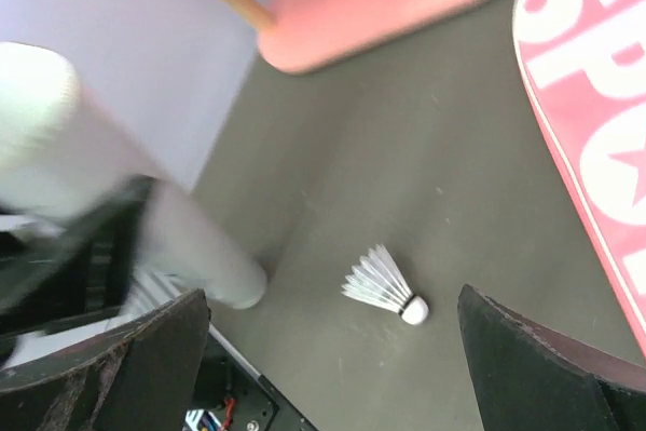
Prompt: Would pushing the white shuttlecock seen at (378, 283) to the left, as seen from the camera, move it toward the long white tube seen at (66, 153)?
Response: Yes.

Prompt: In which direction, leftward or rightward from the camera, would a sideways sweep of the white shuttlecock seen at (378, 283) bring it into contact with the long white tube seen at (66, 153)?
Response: Leftward.

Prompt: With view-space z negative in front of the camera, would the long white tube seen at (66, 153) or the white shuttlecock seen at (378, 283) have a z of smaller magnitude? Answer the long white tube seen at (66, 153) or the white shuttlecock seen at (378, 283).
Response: The long white tube.

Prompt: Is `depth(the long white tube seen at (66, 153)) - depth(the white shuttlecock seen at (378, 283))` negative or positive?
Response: Negative.

